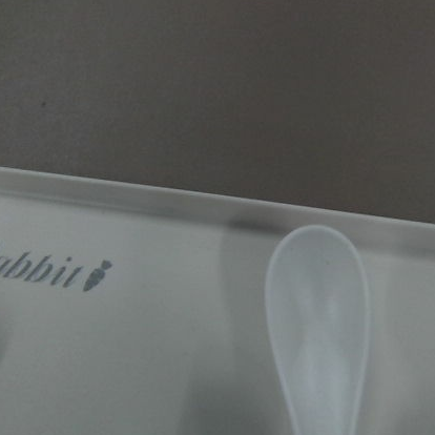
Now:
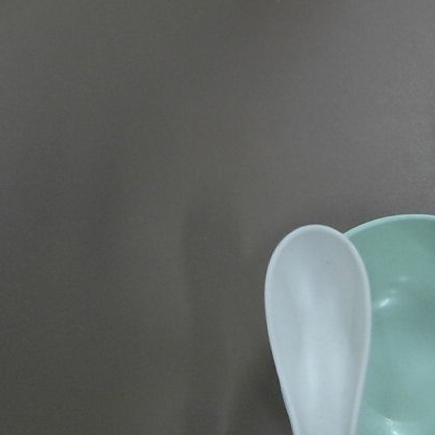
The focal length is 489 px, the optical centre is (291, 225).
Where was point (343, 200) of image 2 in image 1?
out of view
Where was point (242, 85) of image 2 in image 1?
out of view
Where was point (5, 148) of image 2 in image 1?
out of view
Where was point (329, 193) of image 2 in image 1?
out of view
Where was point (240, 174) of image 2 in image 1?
out of view
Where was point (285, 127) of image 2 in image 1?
out of view
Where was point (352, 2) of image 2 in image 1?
out of view
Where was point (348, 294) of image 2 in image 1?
moved
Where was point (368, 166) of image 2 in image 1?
out of view
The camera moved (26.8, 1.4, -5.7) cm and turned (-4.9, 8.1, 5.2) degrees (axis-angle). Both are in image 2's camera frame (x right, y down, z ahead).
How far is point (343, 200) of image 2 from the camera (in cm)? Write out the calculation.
Match in image 1: out of view, so can't triangulate
Depth ~ 30.4 cm
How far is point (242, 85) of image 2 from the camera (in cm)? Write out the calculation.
Match in image 1: out of view, so can't triangulate
Depth ~ 33.3 cm
